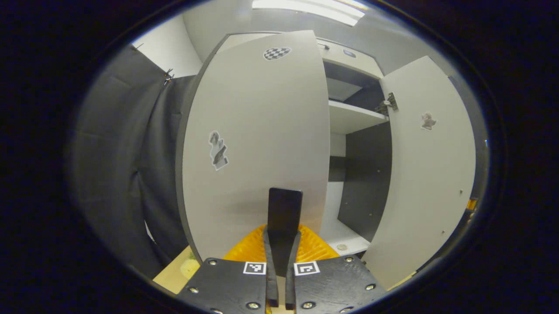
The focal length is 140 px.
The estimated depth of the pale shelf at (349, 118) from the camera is 385 millimeters.
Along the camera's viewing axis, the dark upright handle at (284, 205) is 126 millimeters out.
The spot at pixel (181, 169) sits 232 millimeters from the camera.
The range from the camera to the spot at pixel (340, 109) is 322 millimeters.
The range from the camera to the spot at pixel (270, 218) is 126 millimeters.
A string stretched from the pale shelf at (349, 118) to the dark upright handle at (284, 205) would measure 392 millimeters.
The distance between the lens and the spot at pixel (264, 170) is 190 millimeters.
